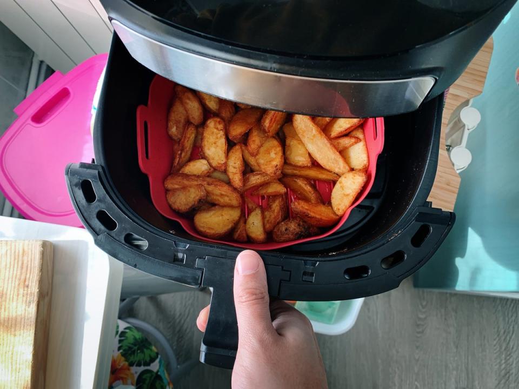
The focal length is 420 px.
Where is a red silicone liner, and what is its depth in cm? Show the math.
Pixel: (162, 162)
Edges: (139, 147), (368, 190)
Span in the image = sqrt((368 - 139)^2 + (190 - 147)^2) = 233 px
True span ≈ 18.7 cm
Depth = focal length * true span / span in the image = 420 * 18.7 / 233 = 33.7 cm
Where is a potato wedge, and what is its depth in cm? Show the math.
Pixel: (319, 145)
Edges: (294, 115), (343, 173)
Span in the image = sqrt((343 - 294)^2 + (173 - 115)^2) = 76 px
True span ≈ 6.0 cm
Depth = focal length * true span / span in the image = 420 * 6.0 / 76 = 33.2 cm
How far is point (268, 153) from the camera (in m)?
0.337
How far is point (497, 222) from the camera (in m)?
0.453
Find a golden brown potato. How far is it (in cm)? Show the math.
Pixel: (309, 172)
Edges: (283, 168), (339, 176)
Span in the image = sqrt((339 - 283)^2 + (176 - 168)^2) = 57 px
True span ≈ 4.8 cm
Depth = focal length * true span / span in the image = 420 * 4.8 / 57 = 35.4 cm
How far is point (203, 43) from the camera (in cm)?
21.0
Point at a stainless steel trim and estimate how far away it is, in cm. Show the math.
Pixel: (276, 82)
Edges: (131, 54), (417, 106)
Span in the image = sqrt((417 - 131)^2 + (106 - 54)^2) = 291 px
True span ≈ 16.4 cm
Depth = focal length * true span / span in the image = 420 * 16.4 / 291 = 23.7 cm
